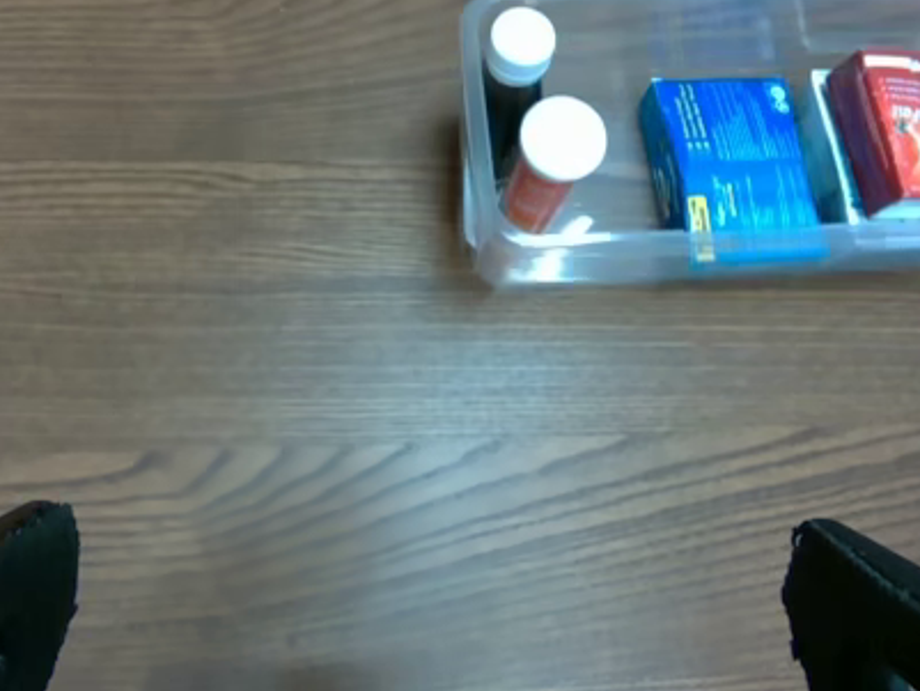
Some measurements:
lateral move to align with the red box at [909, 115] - Right: 25 cm.
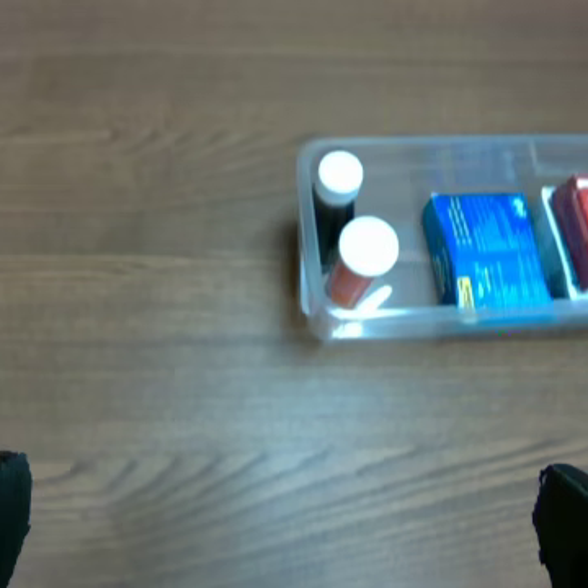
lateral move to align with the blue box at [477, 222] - Right: 16 cm.
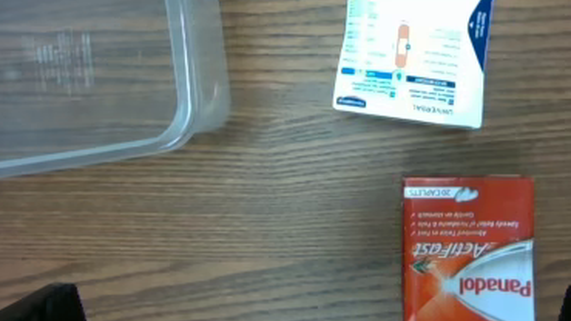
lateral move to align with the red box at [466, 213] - Right: 8 cm.
